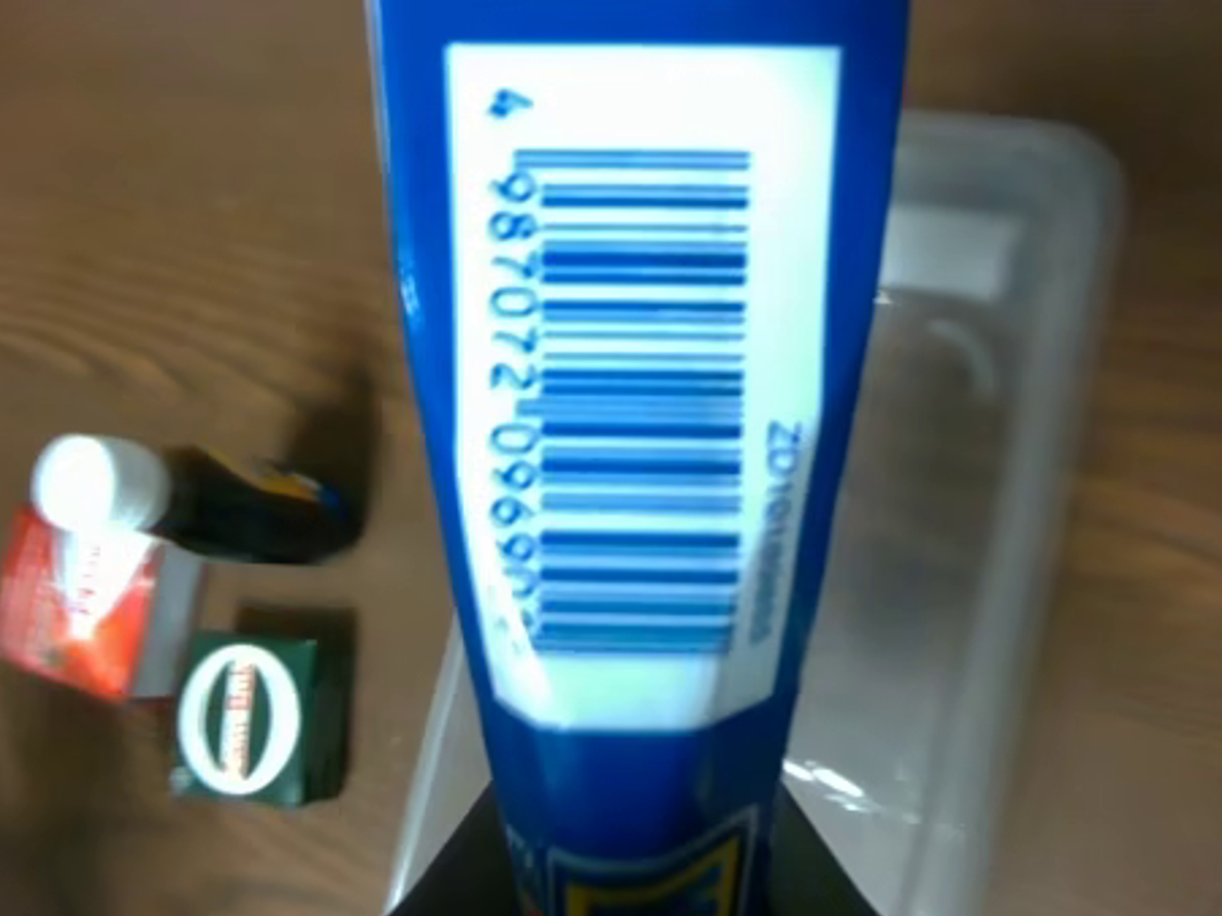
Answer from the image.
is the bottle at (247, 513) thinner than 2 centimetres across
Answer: no
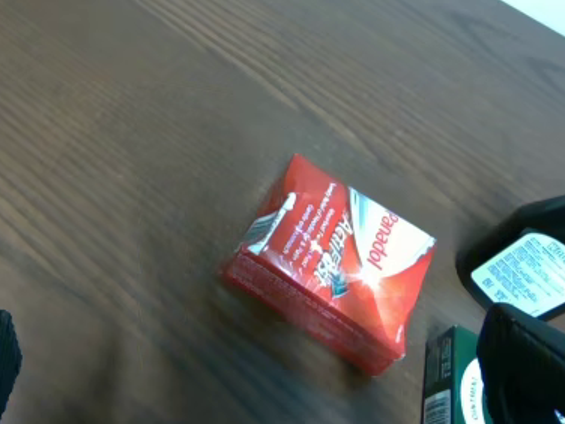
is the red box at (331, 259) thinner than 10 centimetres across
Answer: yes
